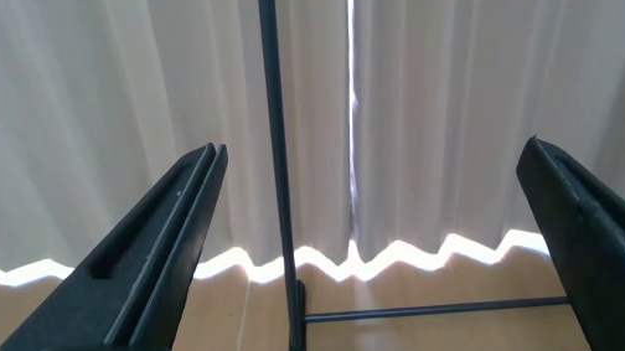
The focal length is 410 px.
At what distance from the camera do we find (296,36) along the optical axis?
0.855 meters

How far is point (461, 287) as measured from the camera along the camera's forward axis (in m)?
1.023

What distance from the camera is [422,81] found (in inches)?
34.16

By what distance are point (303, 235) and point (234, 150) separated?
307 millimetres

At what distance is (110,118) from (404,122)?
667mm

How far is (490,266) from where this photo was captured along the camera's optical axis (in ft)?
3.525

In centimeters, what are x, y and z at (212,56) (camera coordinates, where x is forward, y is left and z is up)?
(84.7, 20.5, 24.6)

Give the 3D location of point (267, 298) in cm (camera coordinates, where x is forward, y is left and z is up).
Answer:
(105.1, 11.6, -31.5)

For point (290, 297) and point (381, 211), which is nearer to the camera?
point (290, 297)

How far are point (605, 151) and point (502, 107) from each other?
308 mm

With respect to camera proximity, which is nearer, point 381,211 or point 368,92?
point 368,92

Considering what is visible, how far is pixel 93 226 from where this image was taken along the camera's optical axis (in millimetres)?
1092

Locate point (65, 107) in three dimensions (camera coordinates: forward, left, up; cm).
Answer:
(91.8, 54.1, 15.0)

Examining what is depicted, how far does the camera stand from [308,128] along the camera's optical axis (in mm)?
951

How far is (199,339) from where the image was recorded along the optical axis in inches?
37.93

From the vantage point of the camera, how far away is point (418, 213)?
41.24 inches

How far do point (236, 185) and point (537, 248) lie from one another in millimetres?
849

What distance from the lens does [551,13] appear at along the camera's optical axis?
78.1 centimetres

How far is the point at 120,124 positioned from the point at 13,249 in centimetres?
51.2

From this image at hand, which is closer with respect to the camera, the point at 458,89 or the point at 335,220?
the point at 458,89

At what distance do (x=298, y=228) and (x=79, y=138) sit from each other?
0.558m
